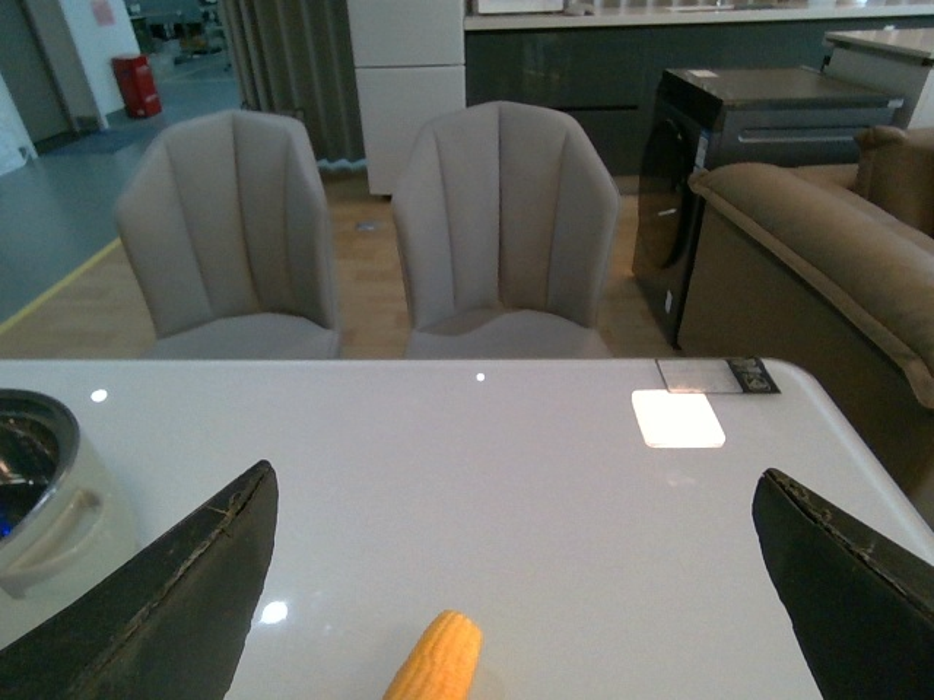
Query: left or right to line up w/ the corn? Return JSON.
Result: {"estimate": "left"}
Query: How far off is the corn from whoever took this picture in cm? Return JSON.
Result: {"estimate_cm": 36.6}
